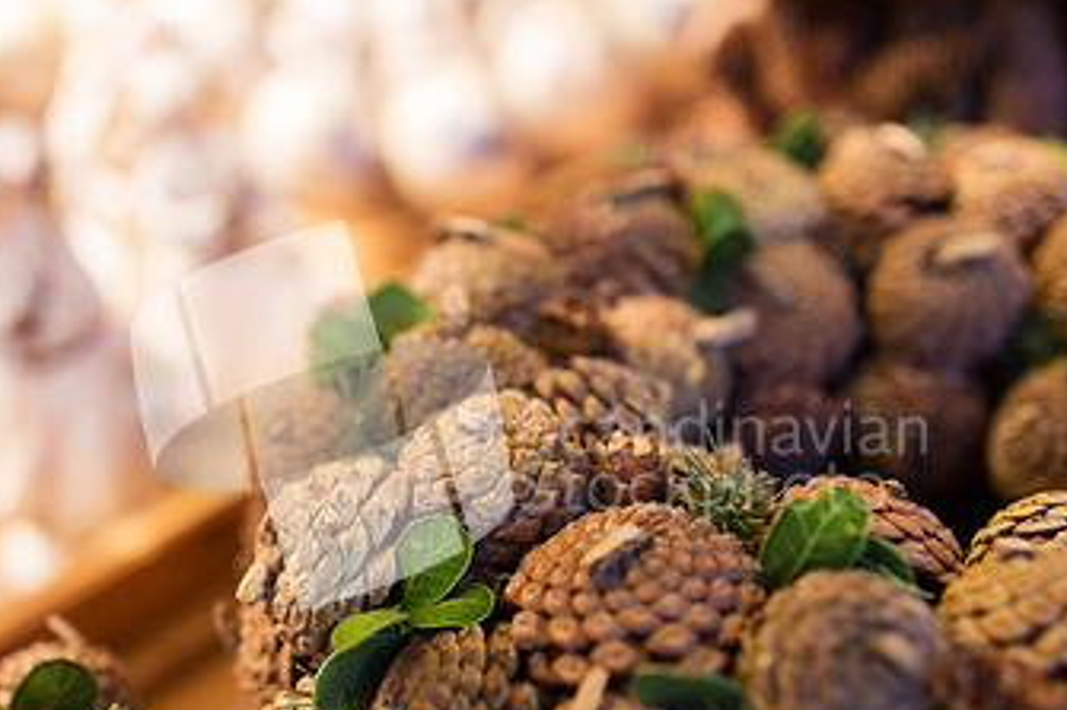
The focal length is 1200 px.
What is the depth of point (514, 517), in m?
0.204
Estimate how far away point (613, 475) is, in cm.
21.5
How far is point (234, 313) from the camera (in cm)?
24.7
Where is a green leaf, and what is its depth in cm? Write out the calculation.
Position in the image: (816, 536)
Endpoints: (762, 571), (864, 504)
Apparent size = √((864 − 762)² + (571 − 504)²) = 122 px
Actual size ≈ 1.9 cm
Distance from the camera = focal length × actual size / apparent size = 1200 × 1.9 / 122 = 18.7 cm
